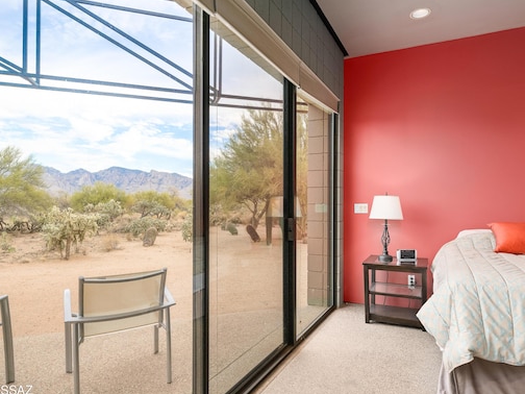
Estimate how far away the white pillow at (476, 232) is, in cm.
333.9
